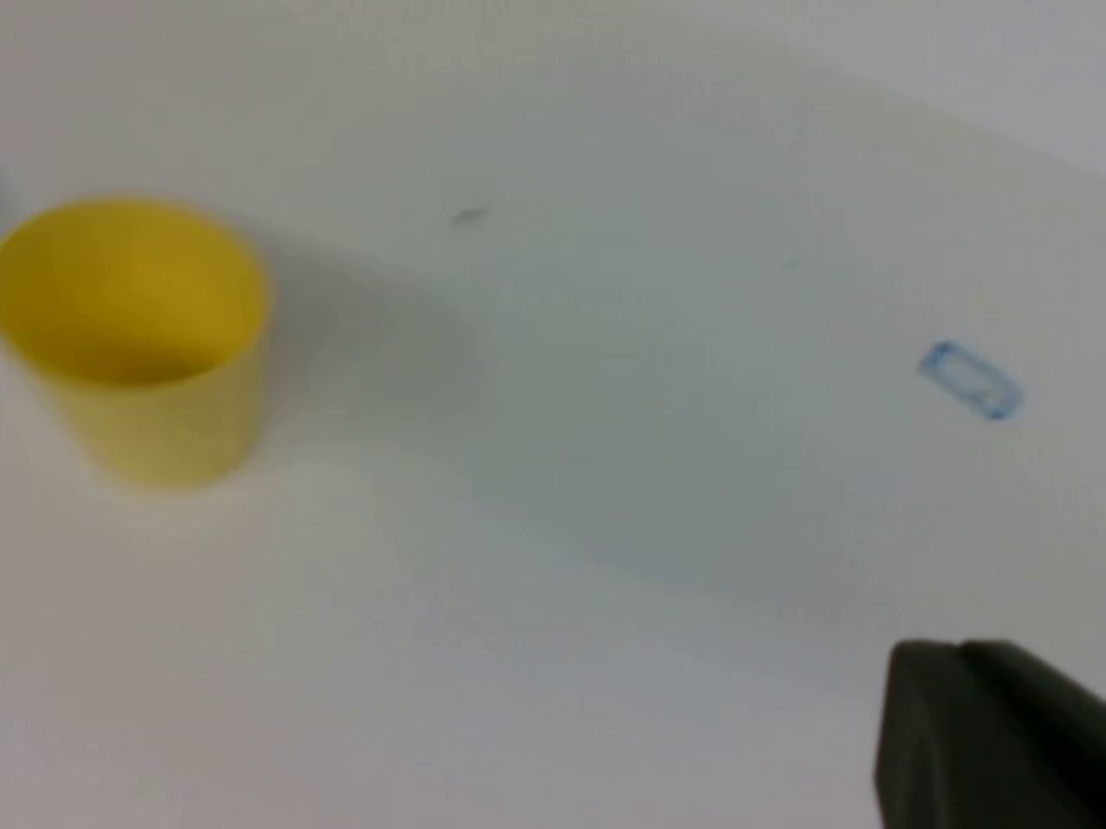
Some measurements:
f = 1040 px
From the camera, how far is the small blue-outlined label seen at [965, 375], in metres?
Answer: approx. 0.466 m
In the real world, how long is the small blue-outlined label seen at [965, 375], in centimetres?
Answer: approx. 4.3 cm
